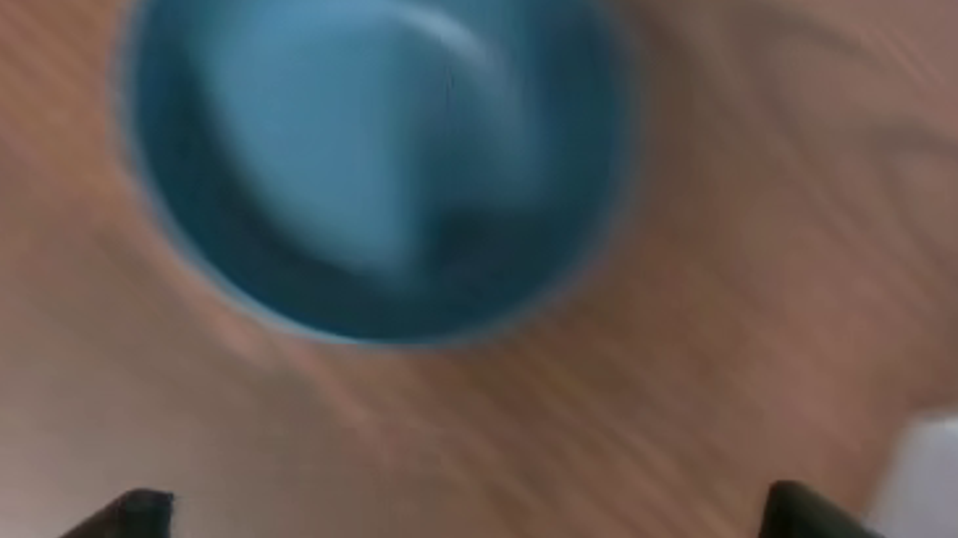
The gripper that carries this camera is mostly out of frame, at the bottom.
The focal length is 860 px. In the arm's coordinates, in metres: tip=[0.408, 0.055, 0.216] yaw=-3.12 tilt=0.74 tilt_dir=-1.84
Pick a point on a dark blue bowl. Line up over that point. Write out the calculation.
Dark blue bowl: at (374, 87)
Where the gripper would land: (286, 470)
Offset right in the image ≈ 0.026 m
Offset up in the image ≈ 0.148 m
Image right, in the arm's axes = (cos(yaw), sin(yaw)) = (cos(-3.12), sin(-3.12)) = (-1.000, -0.022)
Image up, in the arm's axes = (-sin(yaw), cos(yaw)) = (0.022, -1.000)
Move = offset right × image right + offset up × image up = 0.026 × (-1.000, -0.022) + 0.148 × (0.022, -1.000) = (-0.023, -0.149) m
New position = tip + move = (0.408, 0.055) + (-0.023, -0.149) = (0.385, -0.094) m
Length of the move = √((-0.023)² + (-0.149)²) = 0.151 m
Already lined up (within 0.02 m)? 0.151 ≥ 0.02, so no
